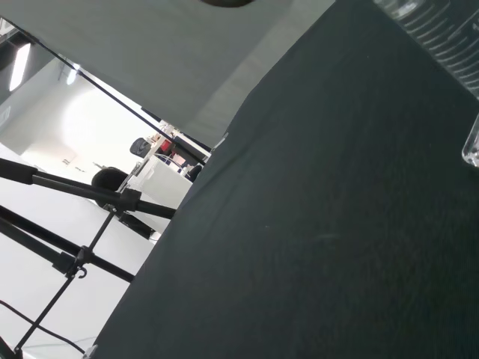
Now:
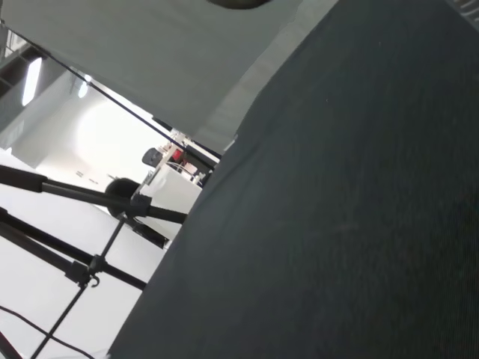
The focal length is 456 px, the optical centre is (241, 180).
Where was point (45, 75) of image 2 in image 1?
[33, 61]
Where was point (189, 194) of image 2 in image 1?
[177, 186]
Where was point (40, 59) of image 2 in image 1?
[28, 45]
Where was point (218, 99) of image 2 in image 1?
[209, 93]
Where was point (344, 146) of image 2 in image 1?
[329, 157]
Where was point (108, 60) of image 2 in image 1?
[99, 50]
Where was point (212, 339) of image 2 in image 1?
[199, 334]
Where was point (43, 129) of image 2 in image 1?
[30, 116]
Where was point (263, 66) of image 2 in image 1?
[254, 62]
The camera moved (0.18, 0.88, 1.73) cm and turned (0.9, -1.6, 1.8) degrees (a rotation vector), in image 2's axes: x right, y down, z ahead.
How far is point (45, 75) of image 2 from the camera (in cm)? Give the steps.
Same point in image 1: (33, 61)
Lens distortion: small
Corrected for the turn = (33, 61) rotated by (-0.9, 1.6, -1.8) degrees = (46, 76)
Disparity in x = 46 − 45 = 1 px, too small to triangulate
Depth ≈ 715.5 cm
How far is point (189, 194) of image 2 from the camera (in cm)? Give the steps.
Same point in image 1: (177, 186)
Lens distortion: small
Corrected for the turn = (177, 186) rotated by (-0.9, 1.6, -1.8) degrees = (190, 195)
Disparity in x = 190 − 189 = 1 px, too small to triangulate
Depth ≈ 260.9 cm
